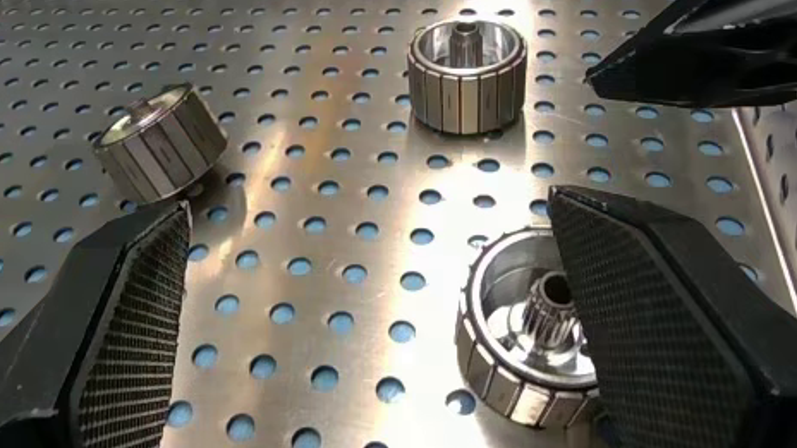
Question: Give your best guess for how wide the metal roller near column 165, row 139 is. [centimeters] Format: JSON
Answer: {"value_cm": 3.5}

